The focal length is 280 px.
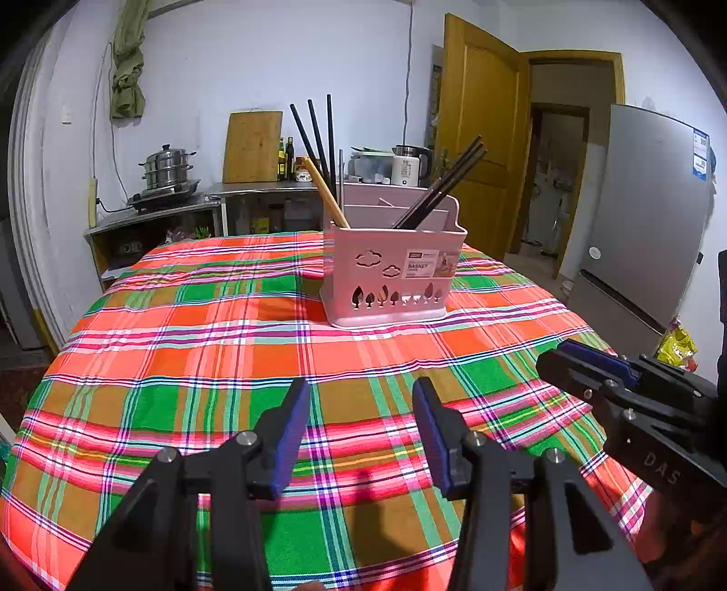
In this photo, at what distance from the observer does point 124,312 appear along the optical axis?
0.889 ft

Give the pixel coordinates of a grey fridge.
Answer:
(645,214)

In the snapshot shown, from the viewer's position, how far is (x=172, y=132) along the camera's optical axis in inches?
42.44

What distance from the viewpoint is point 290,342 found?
0.874 feet

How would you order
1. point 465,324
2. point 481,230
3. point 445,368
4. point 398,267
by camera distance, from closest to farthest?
point 445,368 < point 398,267 < point 465,324 < point 481,230

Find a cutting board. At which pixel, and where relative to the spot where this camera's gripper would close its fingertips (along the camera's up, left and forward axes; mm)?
(252, 146), offset (964, 595, 1151)

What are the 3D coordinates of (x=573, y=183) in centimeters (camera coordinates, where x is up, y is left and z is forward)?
(174.6, -290.3, 266.4)

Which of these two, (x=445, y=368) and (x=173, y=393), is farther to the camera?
(x=445, y=368)

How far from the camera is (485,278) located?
0.43 metres

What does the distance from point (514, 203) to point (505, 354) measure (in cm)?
196.9

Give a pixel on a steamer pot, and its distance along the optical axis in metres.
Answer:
(168, 168), 0.960 metres

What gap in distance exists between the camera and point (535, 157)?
250.5cm

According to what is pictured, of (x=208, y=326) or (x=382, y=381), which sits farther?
(x=208, y=326)

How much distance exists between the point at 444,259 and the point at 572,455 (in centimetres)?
23.5

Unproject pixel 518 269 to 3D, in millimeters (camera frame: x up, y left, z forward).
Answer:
(455, -1673, 2589)

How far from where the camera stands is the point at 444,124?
1272mm

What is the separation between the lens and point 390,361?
25.7cm

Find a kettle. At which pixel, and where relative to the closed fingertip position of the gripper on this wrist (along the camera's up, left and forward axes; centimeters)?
(409, 166), offset (76.8, -25.2, 112.6)

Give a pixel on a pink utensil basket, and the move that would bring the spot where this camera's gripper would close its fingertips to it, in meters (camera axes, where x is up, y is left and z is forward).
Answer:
(391, 277), offset (0.070, -0.033, 0.152)

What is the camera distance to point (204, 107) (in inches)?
42.51

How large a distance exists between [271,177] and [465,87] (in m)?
1.28

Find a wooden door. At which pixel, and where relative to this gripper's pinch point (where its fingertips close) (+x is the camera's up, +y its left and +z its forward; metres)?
(476, 128), offset (1.156, -0.714, 1.199)

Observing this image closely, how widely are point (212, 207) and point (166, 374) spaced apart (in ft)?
3.56
